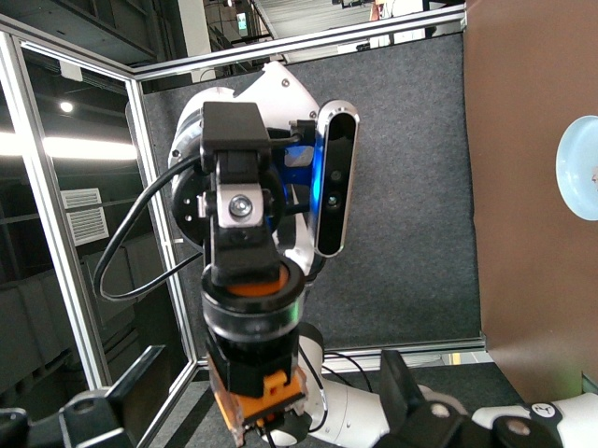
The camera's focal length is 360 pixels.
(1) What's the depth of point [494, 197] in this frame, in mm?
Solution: 1096 mm
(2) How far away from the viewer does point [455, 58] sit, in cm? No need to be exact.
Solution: 123 cm
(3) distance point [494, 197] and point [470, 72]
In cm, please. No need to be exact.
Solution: 42 cm
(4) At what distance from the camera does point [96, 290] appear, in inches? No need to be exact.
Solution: 10 in
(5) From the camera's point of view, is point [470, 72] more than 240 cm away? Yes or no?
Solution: no
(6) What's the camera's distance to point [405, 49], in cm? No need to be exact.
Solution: 126 cm
